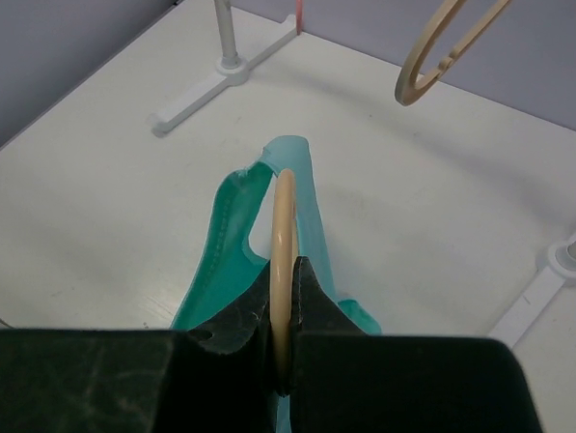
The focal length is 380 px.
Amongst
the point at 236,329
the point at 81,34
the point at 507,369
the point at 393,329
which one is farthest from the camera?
the point at 81,34

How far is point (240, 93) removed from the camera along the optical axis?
2.245 feet

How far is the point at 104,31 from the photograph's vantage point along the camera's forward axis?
0.744m

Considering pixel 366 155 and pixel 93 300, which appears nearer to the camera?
pixel 93 300

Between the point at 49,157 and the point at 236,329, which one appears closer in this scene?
the point at 236,329

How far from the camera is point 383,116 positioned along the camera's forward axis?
2.136ft

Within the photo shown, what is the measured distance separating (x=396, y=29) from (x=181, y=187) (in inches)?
18.25

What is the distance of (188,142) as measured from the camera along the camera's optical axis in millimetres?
629

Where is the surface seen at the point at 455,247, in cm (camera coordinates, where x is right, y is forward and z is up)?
(23.7, 52.4, -4.4)

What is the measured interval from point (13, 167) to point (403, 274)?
62.0cm

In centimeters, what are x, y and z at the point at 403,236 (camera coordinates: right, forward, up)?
(16.6, 53.5, -2.8)

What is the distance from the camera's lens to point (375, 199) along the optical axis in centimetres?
56.6

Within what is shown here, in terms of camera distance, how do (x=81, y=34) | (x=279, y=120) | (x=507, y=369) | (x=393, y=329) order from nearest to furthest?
1. (x=507, y=369)
2. (x=393, y=329)
3. (x=279, y=120)
4. (x=81, y=34)

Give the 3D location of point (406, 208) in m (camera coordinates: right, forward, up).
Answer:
(0.177, 0.558, 0.012)

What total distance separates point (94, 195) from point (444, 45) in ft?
2.051

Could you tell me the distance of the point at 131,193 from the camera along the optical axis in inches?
22.88

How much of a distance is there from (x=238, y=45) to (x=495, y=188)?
536 millimetres

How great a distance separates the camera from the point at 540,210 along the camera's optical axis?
55.1 centimetres

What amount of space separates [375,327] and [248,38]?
23.80 inches

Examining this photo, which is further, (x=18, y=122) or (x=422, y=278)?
(x=18, y=122)

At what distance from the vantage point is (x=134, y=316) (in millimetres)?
488

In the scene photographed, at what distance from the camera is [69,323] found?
1.594ft

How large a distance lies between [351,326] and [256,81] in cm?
67.9
